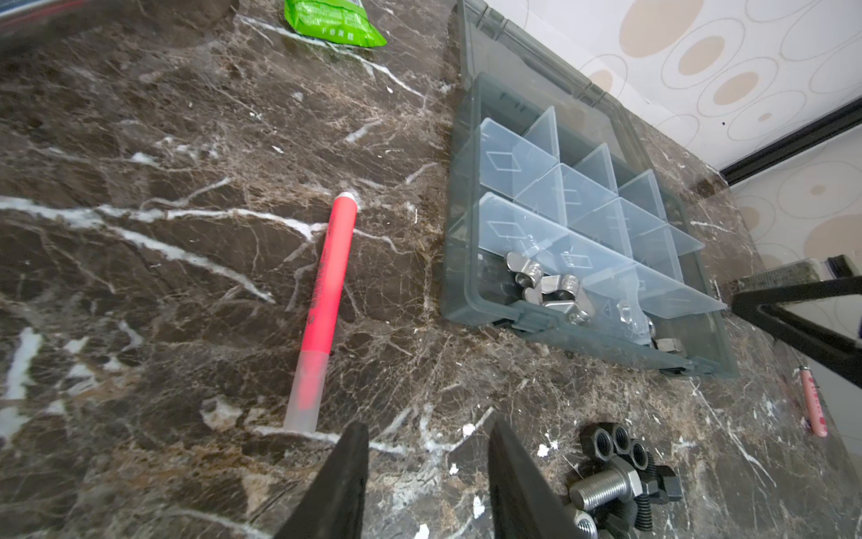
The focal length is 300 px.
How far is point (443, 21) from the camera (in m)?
0.35
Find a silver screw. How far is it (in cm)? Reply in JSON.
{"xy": [602, 488], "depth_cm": 20.9}
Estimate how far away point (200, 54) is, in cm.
20.2
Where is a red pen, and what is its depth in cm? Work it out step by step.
Position in the image: (327, 299)
Edge pixels: (298, 430), (345, 192)
Apparent size = sqrt((345 - 298)^2 + (430 - 192)^2) = 243 px
Real size: about 13.0 cm
Depth = focal length * real size / apparent size = 300 * 13.0 / 243 = 16.0 cm
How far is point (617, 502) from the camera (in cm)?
22.0
